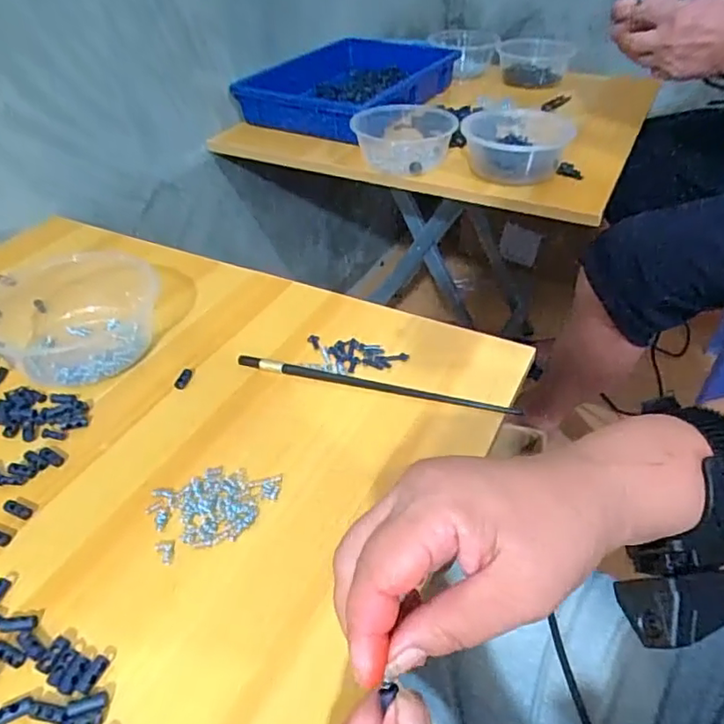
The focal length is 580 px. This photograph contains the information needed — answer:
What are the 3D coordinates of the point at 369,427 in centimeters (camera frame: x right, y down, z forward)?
(0.6, 4.9, 43.2)

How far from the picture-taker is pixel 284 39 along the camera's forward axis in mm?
1211

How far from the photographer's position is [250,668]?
295 mm

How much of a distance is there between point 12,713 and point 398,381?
1.030 ft

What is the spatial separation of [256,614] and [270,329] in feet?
0.855

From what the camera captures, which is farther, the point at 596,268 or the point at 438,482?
the point at 596,268

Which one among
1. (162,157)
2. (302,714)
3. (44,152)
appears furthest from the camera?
(162,157)

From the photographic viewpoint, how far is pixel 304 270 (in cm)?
122.4

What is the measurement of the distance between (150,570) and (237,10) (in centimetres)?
106.9

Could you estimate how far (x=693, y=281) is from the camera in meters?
0.687

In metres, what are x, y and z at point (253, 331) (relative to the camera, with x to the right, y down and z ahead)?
(-0.095, -0.027, 0.513)

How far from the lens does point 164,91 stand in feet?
2.629

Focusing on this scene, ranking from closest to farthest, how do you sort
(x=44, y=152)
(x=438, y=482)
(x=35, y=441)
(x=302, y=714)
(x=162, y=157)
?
(x=438, y=482)
(x=302, y=714)
(x=35, y=441)
(x=44, y=152)
(x=162, y=157)

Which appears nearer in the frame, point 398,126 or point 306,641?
point 306,641

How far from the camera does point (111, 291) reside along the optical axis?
0.566m

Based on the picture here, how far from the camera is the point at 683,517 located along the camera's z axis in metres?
0.231

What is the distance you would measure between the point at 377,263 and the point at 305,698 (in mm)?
1177

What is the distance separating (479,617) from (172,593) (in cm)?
20.4

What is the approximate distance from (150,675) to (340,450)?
0.181 metres

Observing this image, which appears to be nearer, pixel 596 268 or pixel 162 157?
pixel 596 268

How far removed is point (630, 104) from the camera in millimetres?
959

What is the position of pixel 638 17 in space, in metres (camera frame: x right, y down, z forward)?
(0.320, -0.398, 0.674)

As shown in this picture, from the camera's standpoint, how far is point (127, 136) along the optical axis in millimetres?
770
